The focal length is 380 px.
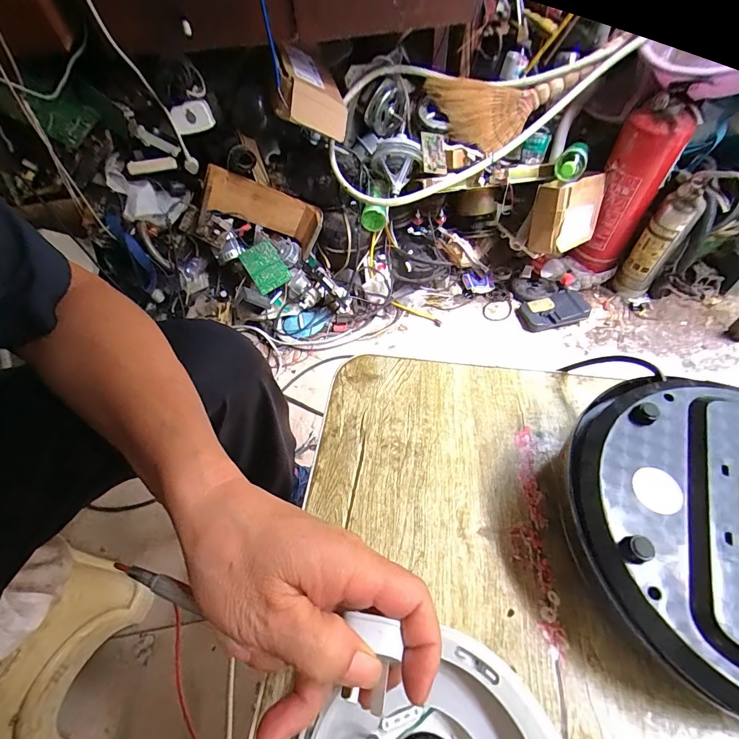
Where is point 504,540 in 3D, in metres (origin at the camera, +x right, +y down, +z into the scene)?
(0.106, 0.134, 0.299)

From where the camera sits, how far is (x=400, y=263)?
112.9 cm

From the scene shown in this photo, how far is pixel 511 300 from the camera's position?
1.153m

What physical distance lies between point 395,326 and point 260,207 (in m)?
0.480

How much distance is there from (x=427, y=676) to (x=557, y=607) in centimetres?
14.1

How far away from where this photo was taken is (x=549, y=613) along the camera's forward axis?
0.269 meters

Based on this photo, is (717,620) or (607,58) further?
(607,58)

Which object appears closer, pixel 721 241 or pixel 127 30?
pixel 127 30

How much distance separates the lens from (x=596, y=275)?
3.713 feet

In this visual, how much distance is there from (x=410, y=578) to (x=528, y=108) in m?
1.172

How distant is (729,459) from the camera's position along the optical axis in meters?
0.257

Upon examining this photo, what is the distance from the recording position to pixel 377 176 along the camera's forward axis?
1034 mm

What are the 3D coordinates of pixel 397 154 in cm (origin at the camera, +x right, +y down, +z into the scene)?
(7.0, -53.1, 94.4)

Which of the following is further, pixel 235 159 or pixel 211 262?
pixel 211 262

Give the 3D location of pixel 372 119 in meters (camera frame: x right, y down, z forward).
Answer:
(0.007, -0.657, 1.004)

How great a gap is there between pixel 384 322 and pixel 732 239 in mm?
988

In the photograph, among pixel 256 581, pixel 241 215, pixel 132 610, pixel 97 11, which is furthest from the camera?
pixel 241 215

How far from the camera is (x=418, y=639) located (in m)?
0.185

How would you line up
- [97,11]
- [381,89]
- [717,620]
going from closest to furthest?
[717,620], [97,11], [381,89]

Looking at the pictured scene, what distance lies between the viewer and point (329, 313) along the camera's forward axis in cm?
107.7

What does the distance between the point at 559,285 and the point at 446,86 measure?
0.604 metres

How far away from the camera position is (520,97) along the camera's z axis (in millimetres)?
982

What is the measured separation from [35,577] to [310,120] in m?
0.920
